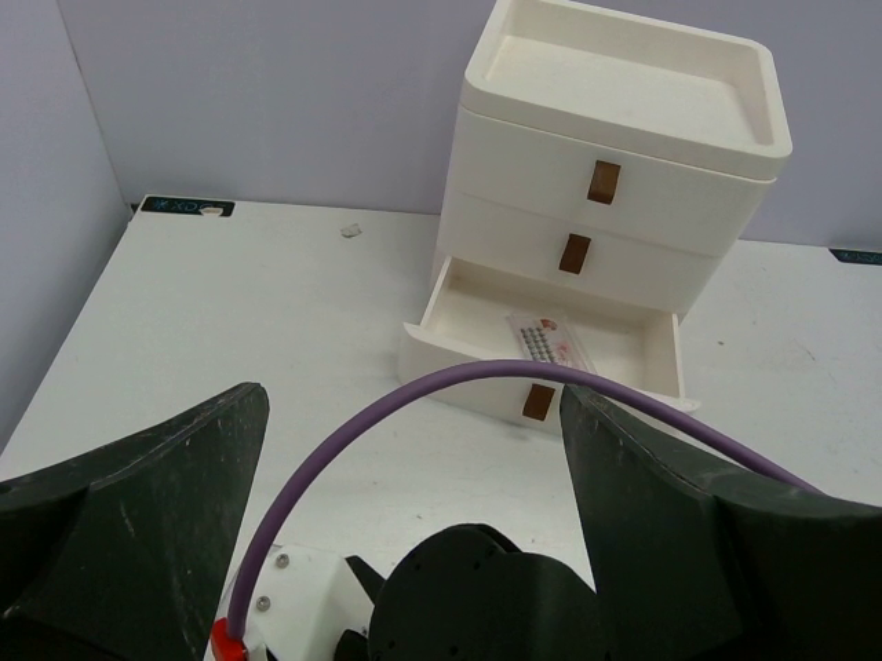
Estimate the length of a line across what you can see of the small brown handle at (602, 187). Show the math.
Real size ≈ 3.2 cm
Endpoints: (599, 201), (609, 162)
Size in pixels = √((609 - 599)² + (201 - 162)²) = 40 px
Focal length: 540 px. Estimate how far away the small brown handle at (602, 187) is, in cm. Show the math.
Depth = focal length × real size / size in pixels = 540 × 3.2 / 40 = 43.2 cm
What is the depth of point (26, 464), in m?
0.43
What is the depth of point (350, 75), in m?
0.60
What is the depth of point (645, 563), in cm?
9.1
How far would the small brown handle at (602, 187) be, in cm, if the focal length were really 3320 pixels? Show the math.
Depth = focal length × real size / size in pixels = 3320 × 3.2 / 40 = 265.6 cm
